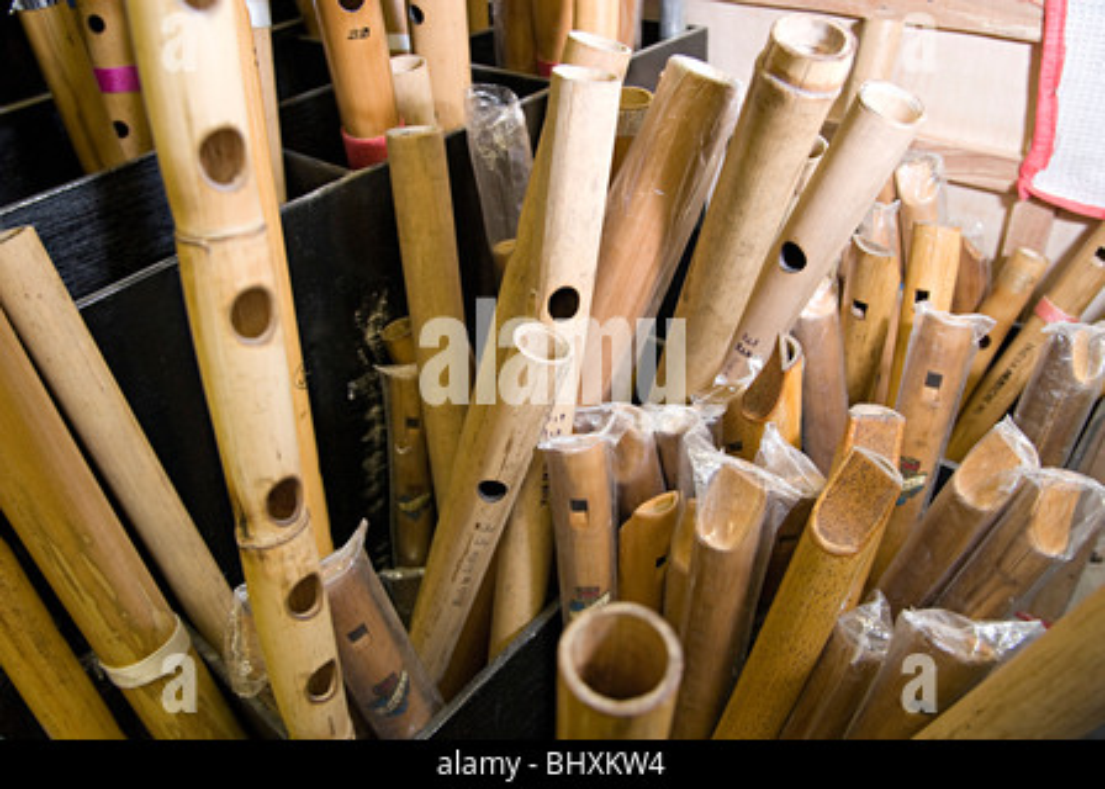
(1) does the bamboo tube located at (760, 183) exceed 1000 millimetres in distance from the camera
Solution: no
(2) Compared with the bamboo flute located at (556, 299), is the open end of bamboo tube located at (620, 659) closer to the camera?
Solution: yes
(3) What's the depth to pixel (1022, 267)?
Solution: approximately 79.6 centimetres
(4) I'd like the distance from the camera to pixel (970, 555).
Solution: approximately 55.0 centimetres
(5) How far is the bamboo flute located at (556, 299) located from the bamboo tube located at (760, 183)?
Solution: approximately 11.5 centimetres
